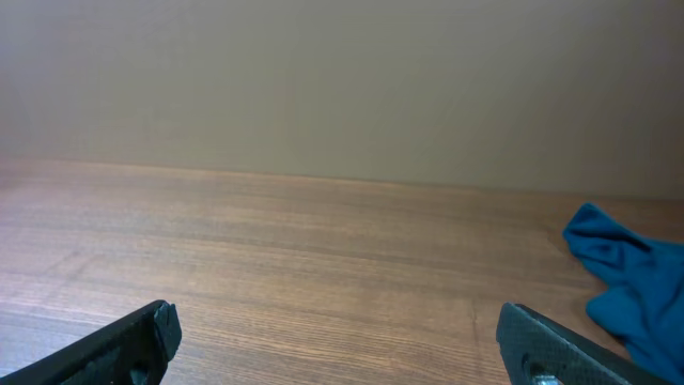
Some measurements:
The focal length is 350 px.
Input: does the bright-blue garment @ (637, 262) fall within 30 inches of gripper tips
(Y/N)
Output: Y
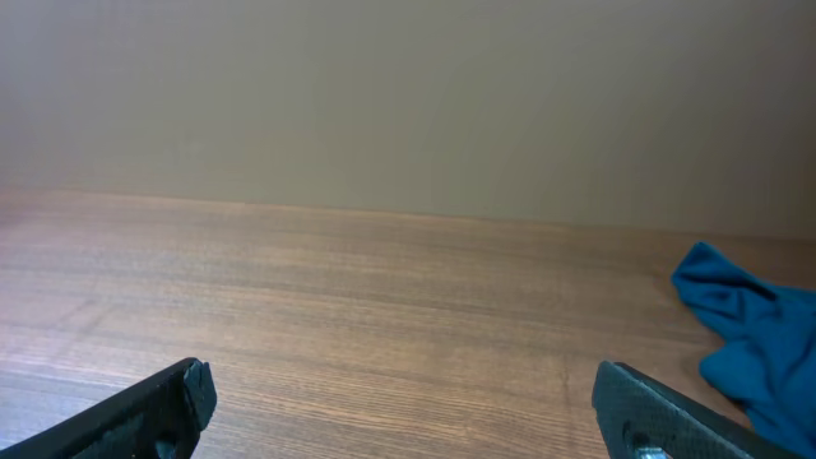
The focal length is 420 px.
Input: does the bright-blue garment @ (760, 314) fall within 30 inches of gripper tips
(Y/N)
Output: Y
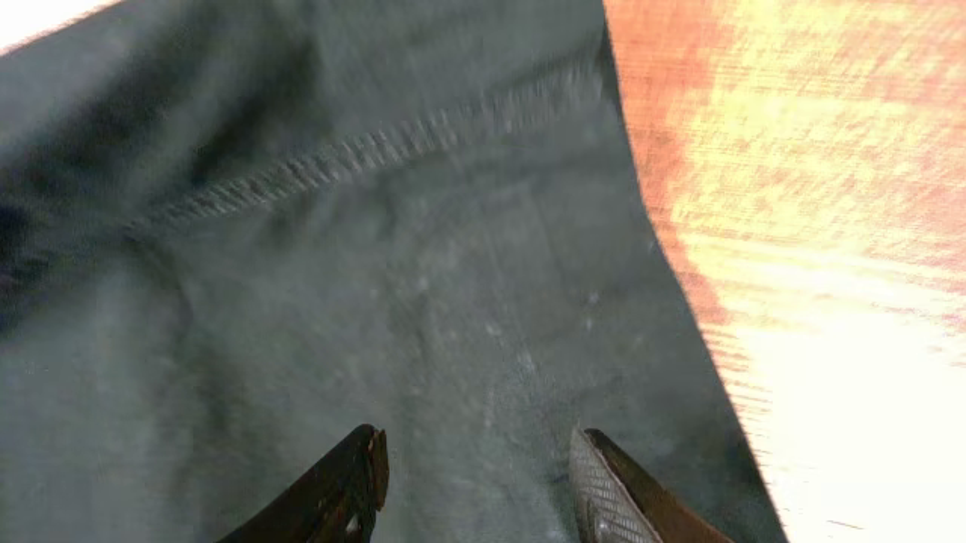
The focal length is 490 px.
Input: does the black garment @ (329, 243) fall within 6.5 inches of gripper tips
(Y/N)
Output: Y
